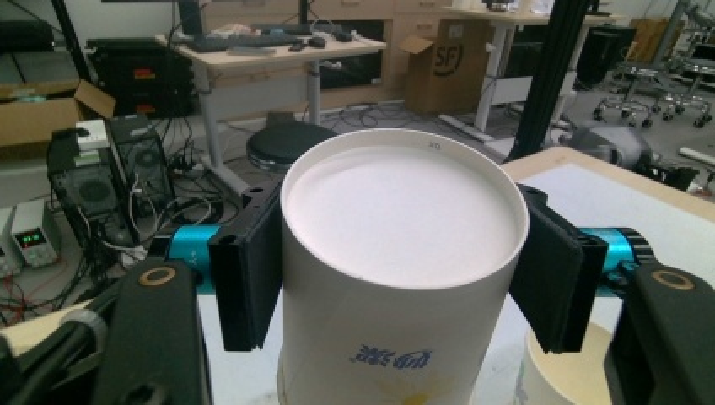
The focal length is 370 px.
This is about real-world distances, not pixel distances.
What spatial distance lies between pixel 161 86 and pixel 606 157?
8.366 feet

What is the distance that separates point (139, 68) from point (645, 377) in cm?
266.6

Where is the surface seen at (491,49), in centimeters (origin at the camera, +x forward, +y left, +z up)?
(201.6, -74.9, 83.4)

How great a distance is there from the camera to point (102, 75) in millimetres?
2149

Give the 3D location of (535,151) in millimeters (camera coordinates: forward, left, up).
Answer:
(1444, -710, 195)

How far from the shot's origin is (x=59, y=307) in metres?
1.154

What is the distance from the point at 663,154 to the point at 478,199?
2.876 m

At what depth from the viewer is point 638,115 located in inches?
111.04

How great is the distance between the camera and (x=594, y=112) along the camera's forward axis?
2787 millimetres

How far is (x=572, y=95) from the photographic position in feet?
10.162

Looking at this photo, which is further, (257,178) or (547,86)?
(257,178)

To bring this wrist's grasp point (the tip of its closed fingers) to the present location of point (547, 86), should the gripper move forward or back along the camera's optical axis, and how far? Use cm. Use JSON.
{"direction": "forward", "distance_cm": 119.1}

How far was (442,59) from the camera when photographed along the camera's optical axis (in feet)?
7.855

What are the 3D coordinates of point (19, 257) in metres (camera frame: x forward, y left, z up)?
(1.257, 1.168, -0.198)

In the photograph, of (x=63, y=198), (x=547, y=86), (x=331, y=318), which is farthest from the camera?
(x=547, y=86)

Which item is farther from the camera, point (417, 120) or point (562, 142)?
point (417, 120)

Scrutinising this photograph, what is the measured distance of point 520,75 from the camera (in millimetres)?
2235

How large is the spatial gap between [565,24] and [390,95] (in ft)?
5.773

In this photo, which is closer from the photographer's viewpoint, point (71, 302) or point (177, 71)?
point (71, 302)

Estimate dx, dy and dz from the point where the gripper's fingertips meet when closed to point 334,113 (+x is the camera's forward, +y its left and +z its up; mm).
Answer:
(2490, 164, 620)

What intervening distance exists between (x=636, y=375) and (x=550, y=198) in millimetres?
546

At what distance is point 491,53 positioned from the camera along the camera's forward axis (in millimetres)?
2091

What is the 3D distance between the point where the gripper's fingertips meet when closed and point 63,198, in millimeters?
1417

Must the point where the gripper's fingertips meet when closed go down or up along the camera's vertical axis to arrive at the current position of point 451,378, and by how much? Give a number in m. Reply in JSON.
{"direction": "down", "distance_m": 0.033}

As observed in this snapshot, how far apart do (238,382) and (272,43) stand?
1.379m

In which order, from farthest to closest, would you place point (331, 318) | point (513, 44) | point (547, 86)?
1. point (513, 44)
2. point (547, 86)
3. point (331, 318)

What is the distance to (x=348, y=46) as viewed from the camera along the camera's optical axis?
149.0cm
